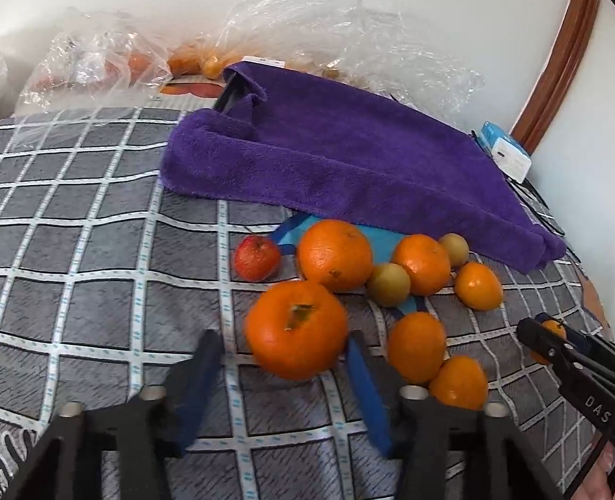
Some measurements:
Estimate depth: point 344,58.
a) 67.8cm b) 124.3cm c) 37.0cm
c) 37.0cm
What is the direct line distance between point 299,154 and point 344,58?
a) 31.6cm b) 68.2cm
a) 31.6cm
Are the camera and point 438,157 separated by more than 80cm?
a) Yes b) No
b) No
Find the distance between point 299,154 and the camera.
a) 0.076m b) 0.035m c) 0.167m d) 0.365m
c) 0.167m
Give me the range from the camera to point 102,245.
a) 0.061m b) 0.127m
b) 0.127m
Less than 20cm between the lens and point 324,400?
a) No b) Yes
b) Yes
